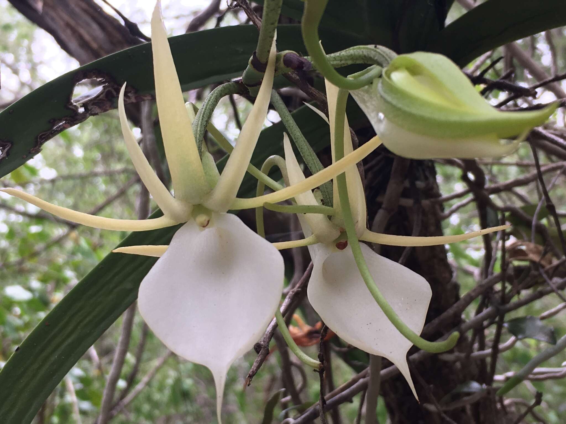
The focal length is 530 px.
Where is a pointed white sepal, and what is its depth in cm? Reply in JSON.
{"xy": [243, 143], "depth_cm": 12.1}
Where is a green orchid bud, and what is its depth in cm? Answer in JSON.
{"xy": [440, 112], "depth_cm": 9.6}
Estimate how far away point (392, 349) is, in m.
0.127
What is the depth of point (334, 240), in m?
0.141
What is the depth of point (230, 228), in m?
0.122
